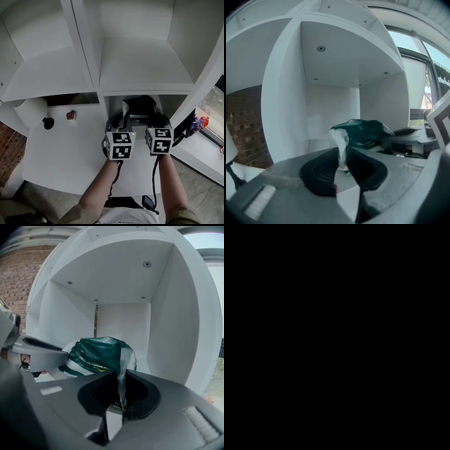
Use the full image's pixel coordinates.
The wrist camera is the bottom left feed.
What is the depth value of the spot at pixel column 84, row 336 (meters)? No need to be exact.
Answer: 0.26 meters
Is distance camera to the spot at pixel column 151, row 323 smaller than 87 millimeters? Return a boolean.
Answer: False
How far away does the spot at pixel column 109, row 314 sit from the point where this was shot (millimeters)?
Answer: 290 millimeters
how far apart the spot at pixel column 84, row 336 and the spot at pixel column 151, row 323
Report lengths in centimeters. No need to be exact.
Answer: 26 centimeters
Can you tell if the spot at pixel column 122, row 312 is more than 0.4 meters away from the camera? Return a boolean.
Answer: False
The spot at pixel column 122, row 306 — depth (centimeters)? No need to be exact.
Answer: 26 centimeters
